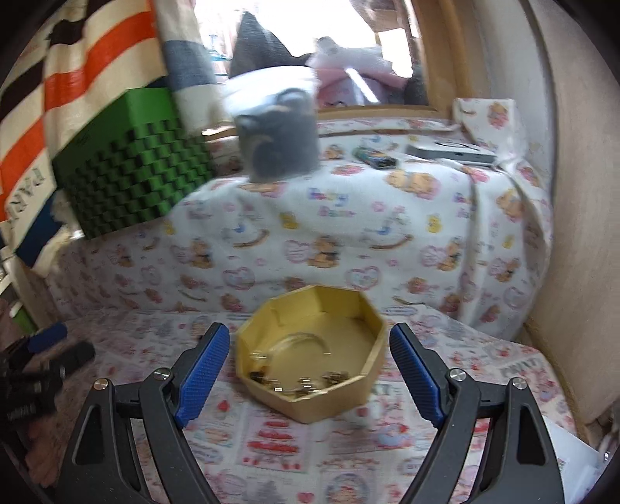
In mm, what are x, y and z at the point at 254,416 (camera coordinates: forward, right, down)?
(161, -46, 128)

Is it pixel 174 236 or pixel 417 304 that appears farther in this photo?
pixel 417 304

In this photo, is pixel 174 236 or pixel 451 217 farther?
pixel 174 236

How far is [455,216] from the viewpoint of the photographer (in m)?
0.19

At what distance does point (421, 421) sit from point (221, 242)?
0.24m

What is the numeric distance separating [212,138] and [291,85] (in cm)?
17.4

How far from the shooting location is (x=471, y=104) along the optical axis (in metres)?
0.20

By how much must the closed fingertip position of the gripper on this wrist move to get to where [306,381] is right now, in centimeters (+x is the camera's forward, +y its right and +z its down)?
(4.4, -0.4, 6.0)

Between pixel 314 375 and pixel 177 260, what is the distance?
19.4 centimetres

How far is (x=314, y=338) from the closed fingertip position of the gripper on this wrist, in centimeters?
10.1

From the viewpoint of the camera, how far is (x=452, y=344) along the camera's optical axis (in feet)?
0.66

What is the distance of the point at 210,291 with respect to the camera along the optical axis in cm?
26.6

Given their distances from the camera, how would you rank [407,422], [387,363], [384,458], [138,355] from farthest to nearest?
1. [138,355]
2. [387,363]
3. [407,422]
4. [384,458]

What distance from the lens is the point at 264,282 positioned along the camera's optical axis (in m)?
0.25

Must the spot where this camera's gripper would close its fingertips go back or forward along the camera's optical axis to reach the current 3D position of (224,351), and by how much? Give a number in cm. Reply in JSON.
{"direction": "back", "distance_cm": 2.6}

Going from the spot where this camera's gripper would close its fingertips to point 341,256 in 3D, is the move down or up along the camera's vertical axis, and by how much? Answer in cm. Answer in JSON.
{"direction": "up", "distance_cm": 4.1}

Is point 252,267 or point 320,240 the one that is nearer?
point 320,240

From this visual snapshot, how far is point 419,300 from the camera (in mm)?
247

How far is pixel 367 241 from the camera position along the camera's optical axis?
0.687 ft

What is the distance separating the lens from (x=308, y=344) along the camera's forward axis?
21.9 cm

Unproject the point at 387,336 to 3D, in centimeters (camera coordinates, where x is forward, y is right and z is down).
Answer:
(17.0, 5.9, 5.8)

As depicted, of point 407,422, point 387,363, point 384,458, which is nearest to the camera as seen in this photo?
point 384,458

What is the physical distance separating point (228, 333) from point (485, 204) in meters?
0.23

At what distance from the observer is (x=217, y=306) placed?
27.9 cm

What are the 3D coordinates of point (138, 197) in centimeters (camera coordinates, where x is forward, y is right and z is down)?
(17.9, -16.5, -6.1)

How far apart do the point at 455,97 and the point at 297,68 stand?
0.841 ft

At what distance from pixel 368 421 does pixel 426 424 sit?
0.05 metres
